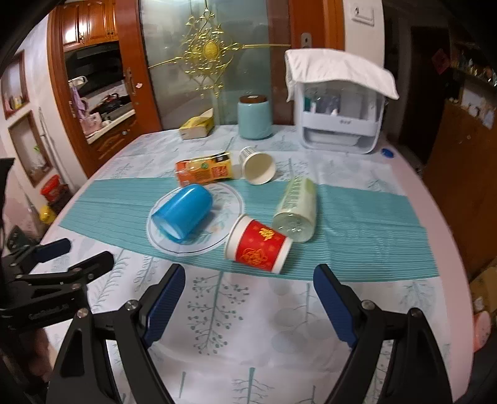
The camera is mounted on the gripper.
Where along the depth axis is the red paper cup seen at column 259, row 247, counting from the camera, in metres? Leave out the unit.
0.235
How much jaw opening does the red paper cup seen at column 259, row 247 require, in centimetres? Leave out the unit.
7.7
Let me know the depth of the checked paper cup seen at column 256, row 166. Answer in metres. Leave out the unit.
0.396
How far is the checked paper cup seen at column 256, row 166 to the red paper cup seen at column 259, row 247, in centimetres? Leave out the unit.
21.5
